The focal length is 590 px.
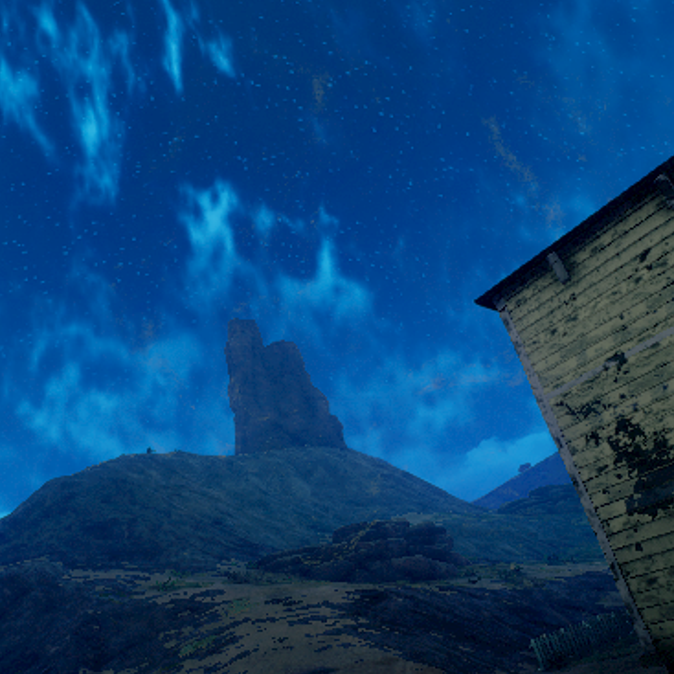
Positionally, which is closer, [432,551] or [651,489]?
[651,489]

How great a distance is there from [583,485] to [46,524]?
40833mm

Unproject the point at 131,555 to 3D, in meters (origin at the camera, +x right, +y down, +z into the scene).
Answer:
(-13.33, 14.29, 36.00)

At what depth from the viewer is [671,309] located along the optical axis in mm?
8506

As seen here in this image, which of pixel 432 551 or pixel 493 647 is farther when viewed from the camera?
pixel 432 551

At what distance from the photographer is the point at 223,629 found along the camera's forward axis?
19.8m

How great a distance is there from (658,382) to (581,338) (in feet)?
4.46

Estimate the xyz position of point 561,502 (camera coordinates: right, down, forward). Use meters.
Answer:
(25.36, 19.24, 65.34)

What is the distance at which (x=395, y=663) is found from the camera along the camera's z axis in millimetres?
14113

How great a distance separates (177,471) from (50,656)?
30.8 metres

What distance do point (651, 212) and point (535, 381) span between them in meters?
2.95

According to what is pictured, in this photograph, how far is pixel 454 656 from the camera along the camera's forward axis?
17335mm

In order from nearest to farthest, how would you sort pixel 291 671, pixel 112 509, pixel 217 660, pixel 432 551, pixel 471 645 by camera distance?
1. pixel 291 671
2. pixel 217 660
3. pixel 471 645
4. pixel 432 551
5. pixel 112 509

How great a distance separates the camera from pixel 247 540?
4201 cm

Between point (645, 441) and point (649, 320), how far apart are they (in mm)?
1750

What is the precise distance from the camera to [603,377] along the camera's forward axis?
900 centimetres

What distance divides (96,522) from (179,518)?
5.78 meters

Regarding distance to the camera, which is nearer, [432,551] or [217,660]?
[217,660]

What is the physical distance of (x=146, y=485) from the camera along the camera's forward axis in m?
46.7

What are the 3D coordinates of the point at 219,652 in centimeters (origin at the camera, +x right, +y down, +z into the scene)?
(-384, 1032, 1772)

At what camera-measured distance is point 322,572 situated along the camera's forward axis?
30.7m

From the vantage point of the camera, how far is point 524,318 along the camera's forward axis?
33.4 feet

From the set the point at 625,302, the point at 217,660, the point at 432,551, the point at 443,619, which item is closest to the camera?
the point at 625,302
